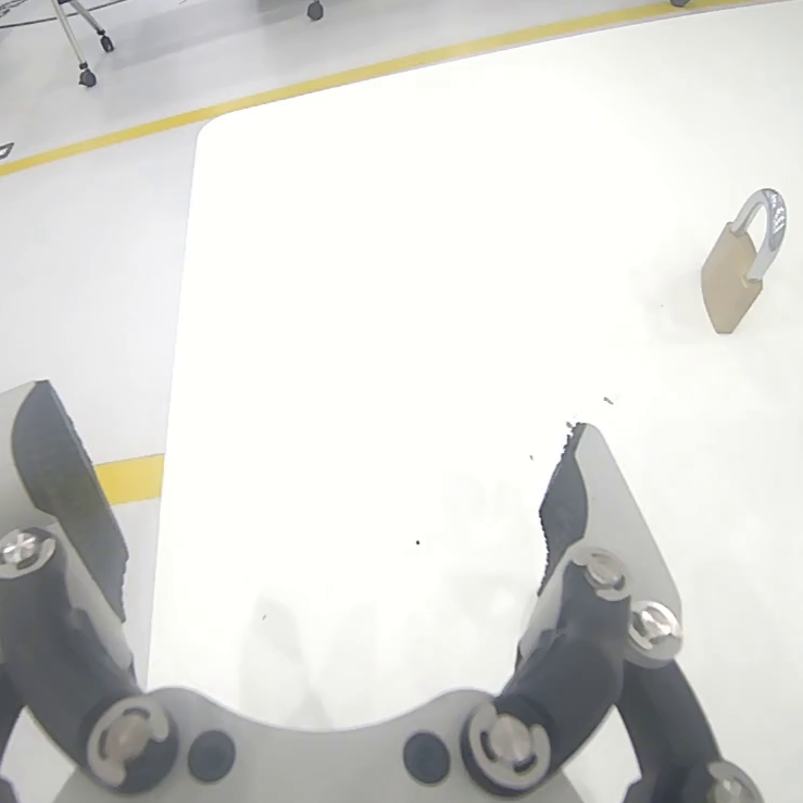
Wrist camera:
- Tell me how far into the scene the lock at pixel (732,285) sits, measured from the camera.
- Approx. 23.8 cm.
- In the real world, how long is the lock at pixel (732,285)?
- Approx. 6.5 cm.
